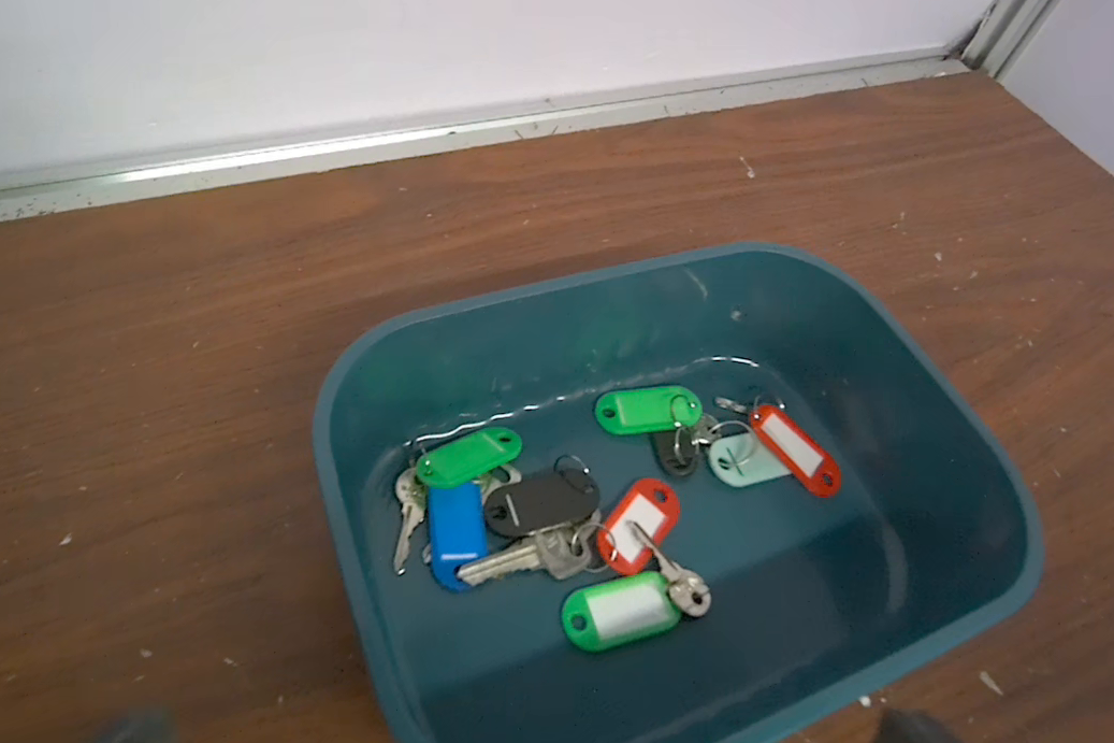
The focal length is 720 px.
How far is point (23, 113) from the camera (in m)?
0.37
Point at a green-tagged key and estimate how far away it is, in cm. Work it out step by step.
Location: (480, 452)
Edge pixels: (421, 480), (516, 434)
Apparent span = sqrt((516 - 421)^2 + (480 - 434)^2) = 106 px
True span: about 4.7 cm
Distance = focal length * true span / apparent span = 720 * 4.7 / 106 = 31.9 cm
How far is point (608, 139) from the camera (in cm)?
47.9
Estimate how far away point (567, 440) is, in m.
0.33
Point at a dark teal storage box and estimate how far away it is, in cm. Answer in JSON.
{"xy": [552, 738], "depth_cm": 25.4}
